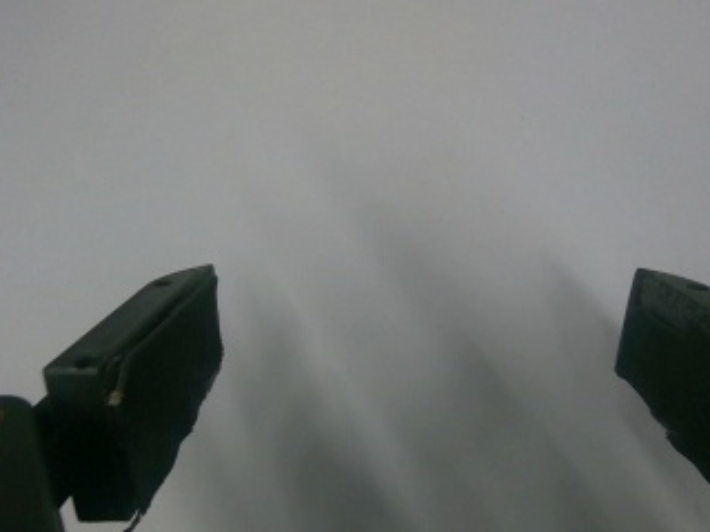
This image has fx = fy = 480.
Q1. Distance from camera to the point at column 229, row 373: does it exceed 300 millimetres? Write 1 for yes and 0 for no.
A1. 0

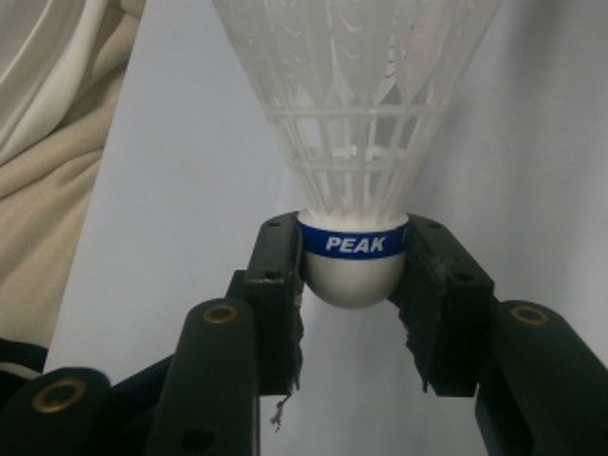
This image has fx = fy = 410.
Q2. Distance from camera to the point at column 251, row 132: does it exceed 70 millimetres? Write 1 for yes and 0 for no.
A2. 1

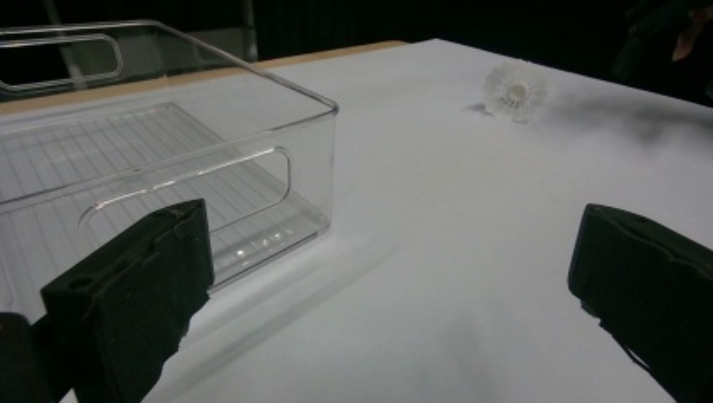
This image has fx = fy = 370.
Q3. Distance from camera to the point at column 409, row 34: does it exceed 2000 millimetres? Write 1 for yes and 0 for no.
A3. 0

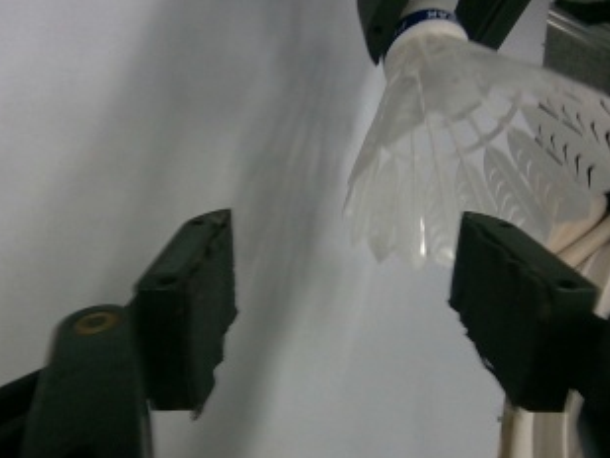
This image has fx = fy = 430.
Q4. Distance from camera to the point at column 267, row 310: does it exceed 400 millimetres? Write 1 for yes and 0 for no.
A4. 0

